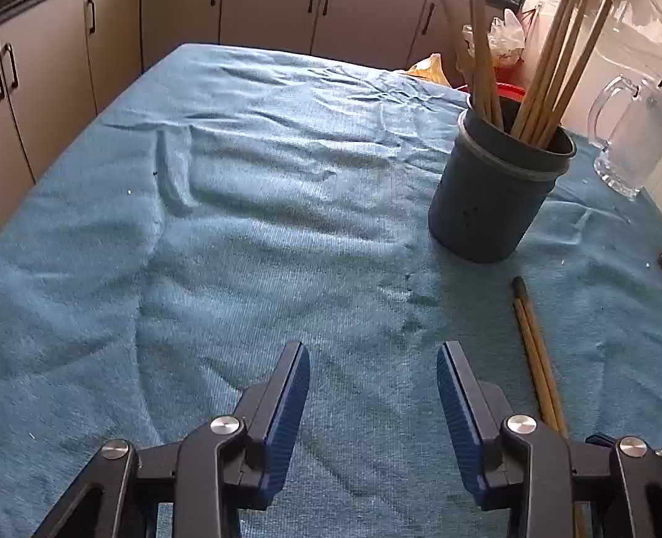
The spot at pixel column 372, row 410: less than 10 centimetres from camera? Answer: no
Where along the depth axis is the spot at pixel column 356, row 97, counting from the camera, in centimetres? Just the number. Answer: 40.4
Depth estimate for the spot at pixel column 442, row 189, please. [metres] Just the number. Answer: 0.262
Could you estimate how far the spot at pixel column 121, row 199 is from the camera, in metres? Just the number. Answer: 0.253
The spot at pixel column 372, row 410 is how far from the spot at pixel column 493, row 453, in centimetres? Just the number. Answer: 13.0
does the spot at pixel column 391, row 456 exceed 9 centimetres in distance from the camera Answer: yes
